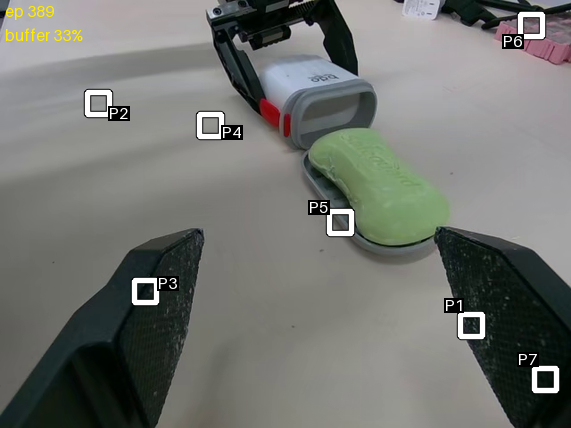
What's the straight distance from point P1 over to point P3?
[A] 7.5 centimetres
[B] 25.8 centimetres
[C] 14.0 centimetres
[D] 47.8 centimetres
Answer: A
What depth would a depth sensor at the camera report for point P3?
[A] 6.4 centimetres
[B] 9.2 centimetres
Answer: A
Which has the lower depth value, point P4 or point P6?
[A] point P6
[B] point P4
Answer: B
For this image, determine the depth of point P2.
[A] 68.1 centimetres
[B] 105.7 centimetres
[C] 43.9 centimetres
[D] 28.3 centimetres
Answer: D
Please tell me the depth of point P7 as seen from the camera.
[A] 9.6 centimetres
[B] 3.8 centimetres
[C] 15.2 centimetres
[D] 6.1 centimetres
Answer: D
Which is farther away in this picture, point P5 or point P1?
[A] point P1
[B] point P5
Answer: B
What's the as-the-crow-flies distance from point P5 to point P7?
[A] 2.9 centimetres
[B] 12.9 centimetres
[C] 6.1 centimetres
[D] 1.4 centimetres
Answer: B
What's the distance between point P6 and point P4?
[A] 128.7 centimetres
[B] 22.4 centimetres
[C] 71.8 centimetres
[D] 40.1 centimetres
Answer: D
